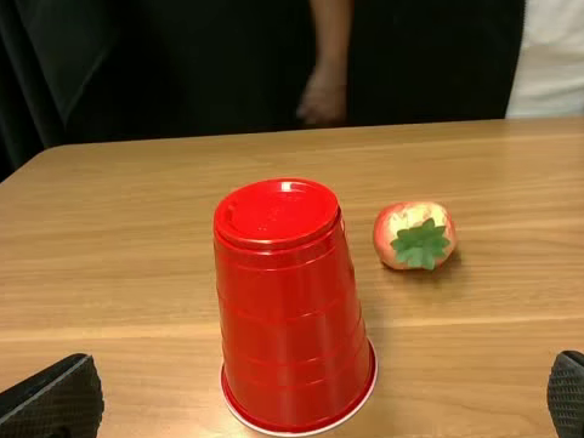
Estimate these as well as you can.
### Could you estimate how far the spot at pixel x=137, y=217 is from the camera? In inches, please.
18.3

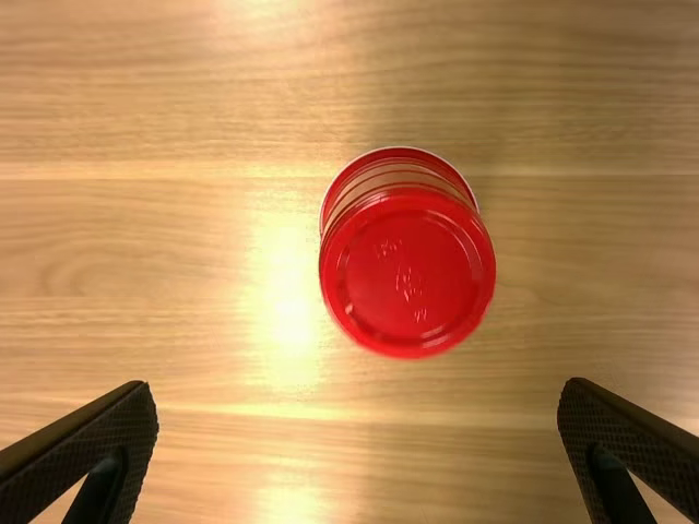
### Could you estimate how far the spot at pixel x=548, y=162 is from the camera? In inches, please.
9.4

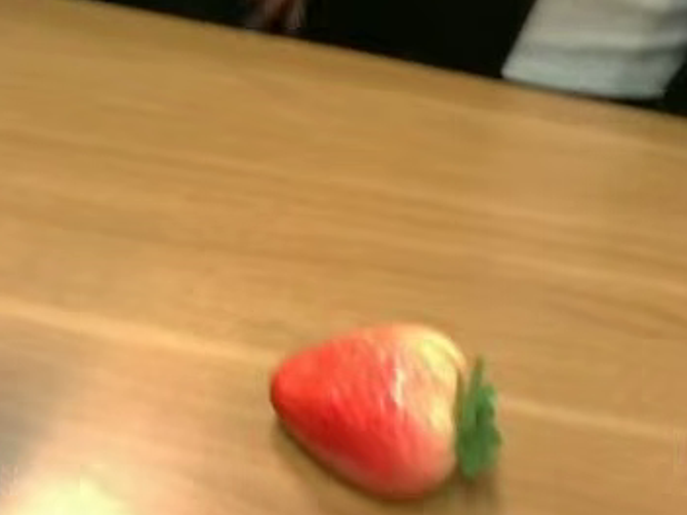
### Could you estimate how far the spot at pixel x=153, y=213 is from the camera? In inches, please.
15.3

